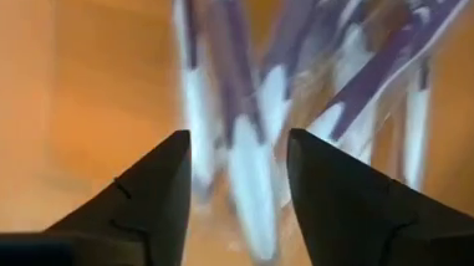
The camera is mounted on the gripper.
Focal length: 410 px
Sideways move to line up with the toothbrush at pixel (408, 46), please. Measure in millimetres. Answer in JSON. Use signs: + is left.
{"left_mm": -47}
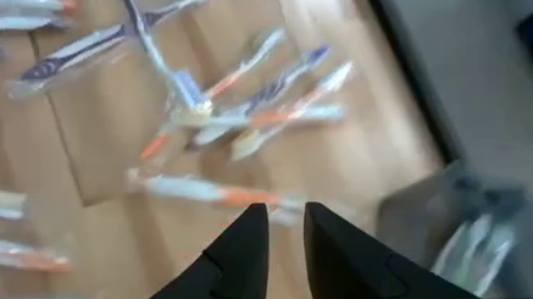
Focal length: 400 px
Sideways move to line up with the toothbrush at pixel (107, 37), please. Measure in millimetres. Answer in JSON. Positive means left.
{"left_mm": 124}
